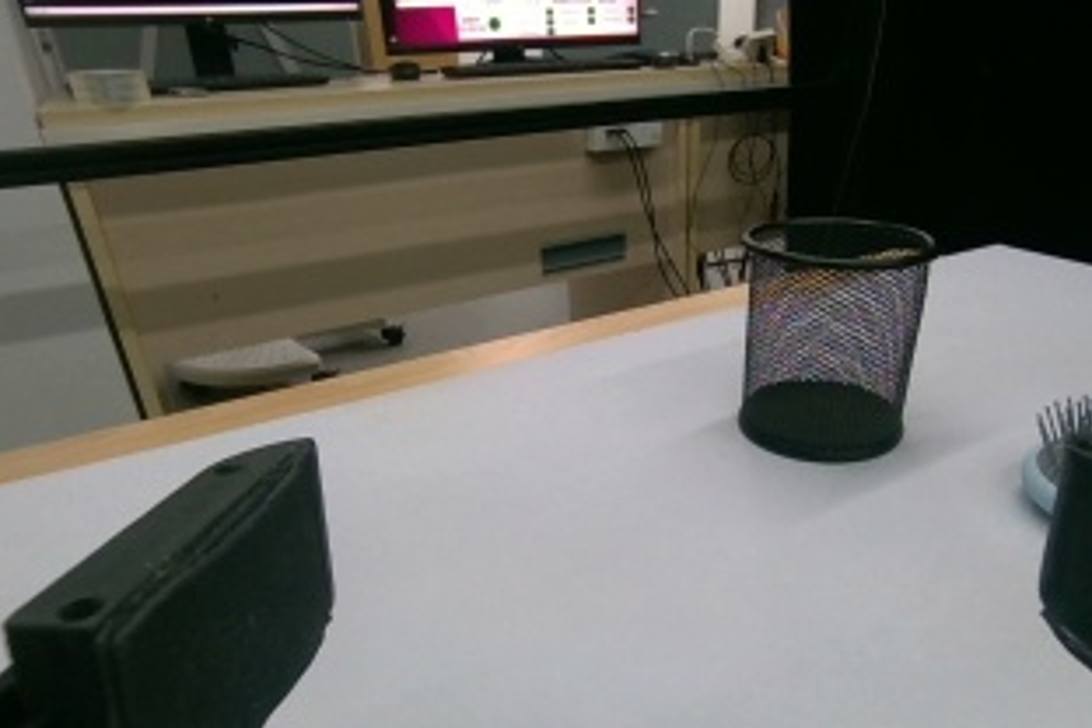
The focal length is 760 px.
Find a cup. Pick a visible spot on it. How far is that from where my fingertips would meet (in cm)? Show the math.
Where the fingertips would meet: at (668, 470), depth ≈ 11.4 cm
Cup: at (834, 292), depth ≈ 32.7 cm
Ahead = object depth − fingertip depth = 32.7 − 11.4 = 21.3 cm
Right of the fingertips ≈ 9.0 cm
Down from the fingertips ≈ -6.2 cm
Distance = √(ahead² + right² + down²) = √(21.3² + 9.0² + (-6.2)²) = 23.9 cm
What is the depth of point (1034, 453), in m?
0.351
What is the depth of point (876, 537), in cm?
30.9
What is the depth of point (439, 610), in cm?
27.9
